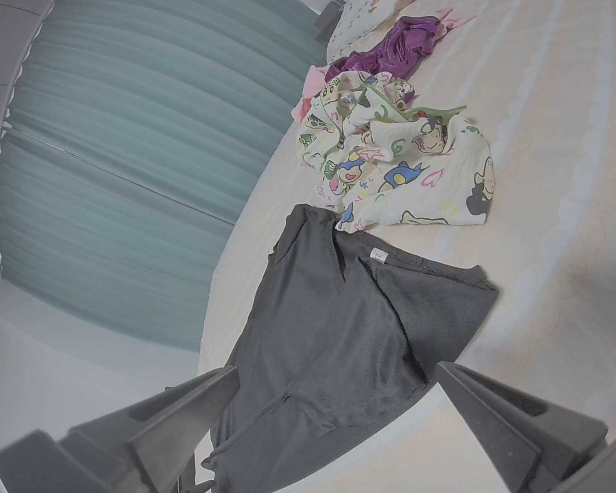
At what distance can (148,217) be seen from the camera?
1487mm

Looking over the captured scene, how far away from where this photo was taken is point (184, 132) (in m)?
1.312

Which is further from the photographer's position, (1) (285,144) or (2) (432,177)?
(1) (285,144)

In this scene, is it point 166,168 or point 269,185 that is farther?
point 166,168

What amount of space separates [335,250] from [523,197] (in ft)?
0.640

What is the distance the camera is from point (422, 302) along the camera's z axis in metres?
0.138

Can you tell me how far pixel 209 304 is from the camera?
1154mm

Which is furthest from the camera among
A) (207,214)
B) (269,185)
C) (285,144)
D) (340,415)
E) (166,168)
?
(207,214)

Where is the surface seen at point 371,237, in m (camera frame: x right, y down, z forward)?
(0.067, -0.010, 0.220)

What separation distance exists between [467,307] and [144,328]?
2678 millimetres

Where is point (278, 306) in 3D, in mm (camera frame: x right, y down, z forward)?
(-50, 98, 347)

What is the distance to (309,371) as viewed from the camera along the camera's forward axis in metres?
0.209

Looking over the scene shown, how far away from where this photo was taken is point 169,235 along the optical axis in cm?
159.9

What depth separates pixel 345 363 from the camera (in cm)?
17.4

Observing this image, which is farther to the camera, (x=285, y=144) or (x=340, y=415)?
(x=285, y=144)

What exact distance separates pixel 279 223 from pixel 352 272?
0.346 metres

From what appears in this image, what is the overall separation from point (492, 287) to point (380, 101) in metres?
0.165

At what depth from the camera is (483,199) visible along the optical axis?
12.8cm

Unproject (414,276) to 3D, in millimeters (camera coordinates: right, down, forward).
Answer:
(80, 22, 150)

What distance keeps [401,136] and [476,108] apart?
3.96 inches

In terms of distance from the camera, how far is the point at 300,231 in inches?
14.67

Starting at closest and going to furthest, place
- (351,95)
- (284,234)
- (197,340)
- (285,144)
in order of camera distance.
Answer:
(351,95), (284,234), (285,144), (197,340)

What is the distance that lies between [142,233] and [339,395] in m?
1.942
